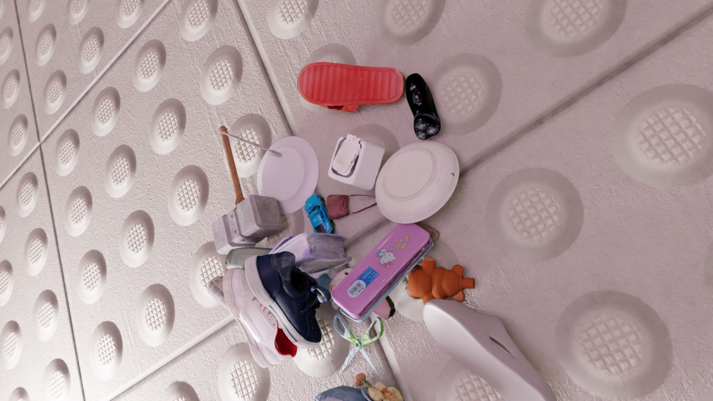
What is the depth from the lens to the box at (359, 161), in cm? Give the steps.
Edges: (332, 154), (379, 170)
Actual span parallel to the image plane ≈ 10.2 cm
Span in the image = √((379 − 332)² + (170 − 154)²) = 50 px
Focal length ≈ 510 px
Depth = focal length × actual span ÷ span in the image = 510 × 10.2 ÷ 50 = 104.0 cm
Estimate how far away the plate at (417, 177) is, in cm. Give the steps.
Edges: (375, 182), (457, 182)
Actual span parallel to the image plane ≈ 15.8 cm
Span in the image = 457 − 375 = 82 px
Depth = focal length × actual span ÷ span in the image = 510 × 15.8 ÷ 82 = 98.3 cm
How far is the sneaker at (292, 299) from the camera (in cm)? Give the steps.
Edges: (250, 257), (319, 344)
Actual span parallel to the image plane ≈ 21.5 cm
Span in the image = √((319 − 250)² + (344 − 257)²) = 111 px
Depth = focal length × actual span ÷ span in the image = 510 × 21.5 ÷ 111 = 98.8 cm
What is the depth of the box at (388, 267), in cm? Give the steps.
Edges: (341, 312), (424, 229)
Actual span parallel to the image plane ≈ 21.8 cm
Span in the image = √((424 − 341)² + (312 − 229)²) = 117 px
Depth = focal length × actual span ÷ span in the image = 510 × 21.8 ÷ 117 = 95.0 cm
